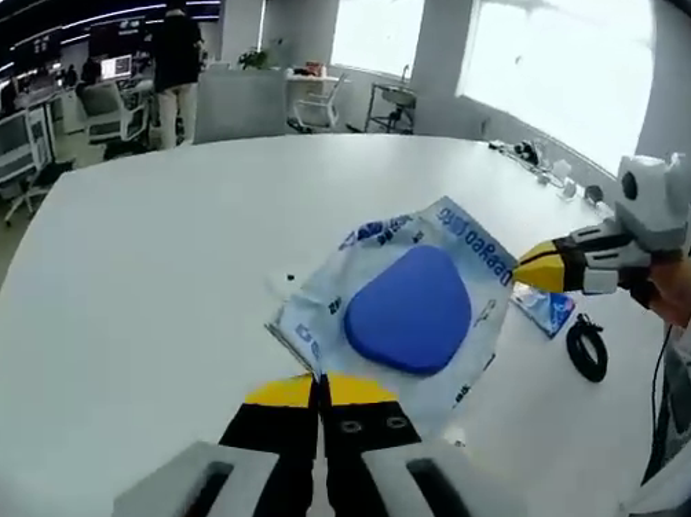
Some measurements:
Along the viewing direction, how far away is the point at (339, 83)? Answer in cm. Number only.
236.5
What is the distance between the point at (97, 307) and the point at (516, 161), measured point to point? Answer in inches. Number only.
64.6
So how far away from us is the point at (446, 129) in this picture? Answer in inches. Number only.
102.6
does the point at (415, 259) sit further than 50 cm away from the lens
no
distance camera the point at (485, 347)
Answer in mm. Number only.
180
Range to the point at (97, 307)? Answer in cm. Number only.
25.4
